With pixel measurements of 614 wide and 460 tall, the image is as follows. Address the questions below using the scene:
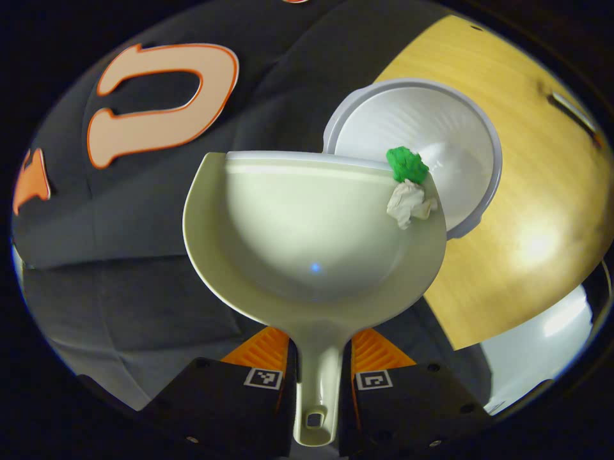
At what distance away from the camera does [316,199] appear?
0.162 metres

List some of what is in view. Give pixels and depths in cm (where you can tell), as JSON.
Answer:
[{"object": "pale green dustpan", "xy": [304, 236], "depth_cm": 16.1}, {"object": "white garbage bin", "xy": [477, 134]}, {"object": "desktop", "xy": [522, 211]}, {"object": "crumpled white paper scrap", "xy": [410, 203]}, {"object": "green scrap", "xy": [407, 164]}]

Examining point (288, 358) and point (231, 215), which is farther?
point (231, 215)

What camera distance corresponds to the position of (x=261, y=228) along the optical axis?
0.162m

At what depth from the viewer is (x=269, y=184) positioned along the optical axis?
161mm

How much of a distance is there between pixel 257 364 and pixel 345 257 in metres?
0.110

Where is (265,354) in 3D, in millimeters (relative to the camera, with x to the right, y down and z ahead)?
(-22, 72, 85)

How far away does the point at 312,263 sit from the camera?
15.9 centimetres

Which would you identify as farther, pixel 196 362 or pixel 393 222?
pixel 393 222

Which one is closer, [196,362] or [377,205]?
[196,362]

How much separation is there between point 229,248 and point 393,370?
0.474 feet

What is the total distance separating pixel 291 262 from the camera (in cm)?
15.9

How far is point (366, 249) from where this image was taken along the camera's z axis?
159mm

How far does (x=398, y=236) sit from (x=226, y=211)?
0.475 feet

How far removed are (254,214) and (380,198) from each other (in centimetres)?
10.5

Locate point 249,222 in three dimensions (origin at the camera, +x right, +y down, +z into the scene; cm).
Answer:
(-4.6, -0.7, 16.1)

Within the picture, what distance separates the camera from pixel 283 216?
16.2 centimetres

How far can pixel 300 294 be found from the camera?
0.150 meters
